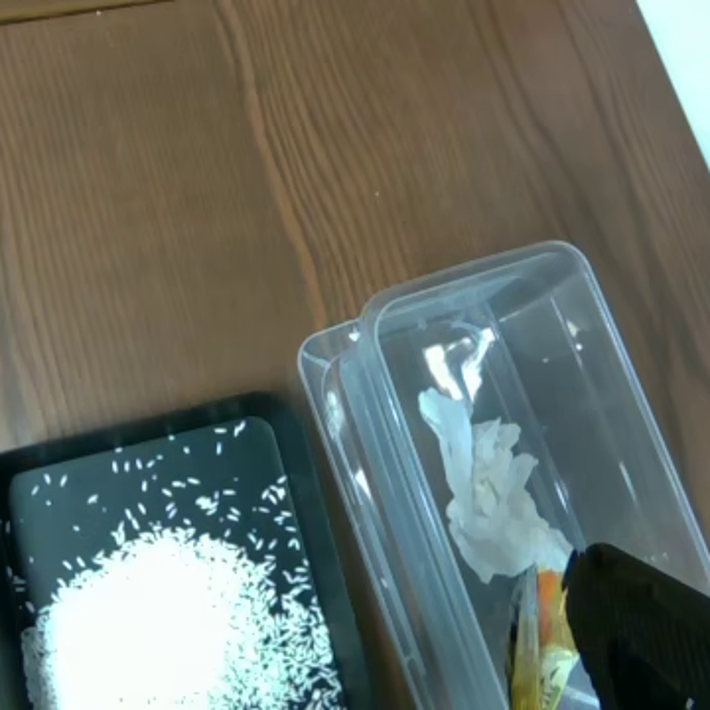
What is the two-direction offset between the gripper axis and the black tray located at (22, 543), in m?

0.141 meters left, then 0.179 meters down.

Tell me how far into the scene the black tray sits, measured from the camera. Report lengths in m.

0.358 meters.

